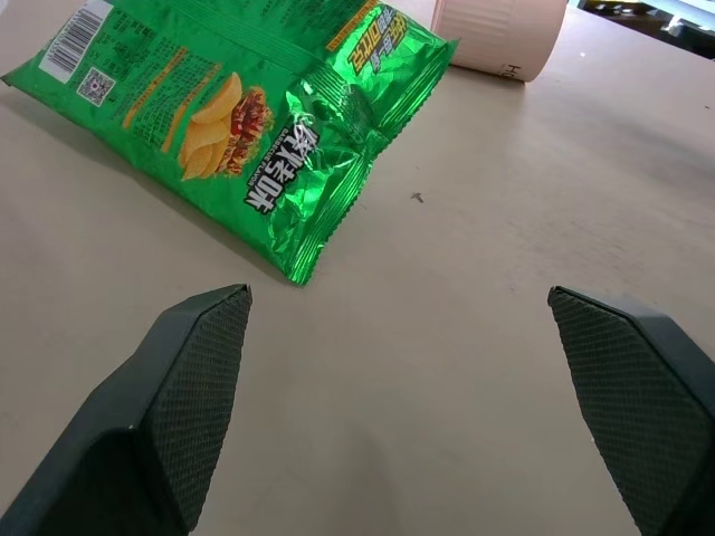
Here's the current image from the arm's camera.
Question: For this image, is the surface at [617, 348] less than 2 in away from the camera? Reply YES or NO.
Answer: NO

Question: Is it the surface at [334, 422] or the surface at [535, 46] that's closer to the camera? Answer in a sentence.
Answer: Between the surface at [334, 422] and the surface at [535, 46], the lens is nearest to the surface at [334, 422].

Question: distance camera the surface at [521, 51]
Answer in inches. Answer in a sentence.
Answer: The range from the camera to the surface at [521, 51] is 13.7 in.

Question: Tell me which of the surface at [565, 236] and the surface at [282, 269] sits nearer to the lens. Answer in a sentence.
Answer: Between the surface at [282, 269] and the surface at [565, 236], the nearer to the camera turns out to be the surface at [282, 269].

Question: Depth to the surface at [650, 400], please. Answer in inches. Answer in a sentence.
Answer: Measured from the camera, the surface at [650, 400] is 2.7 in away.

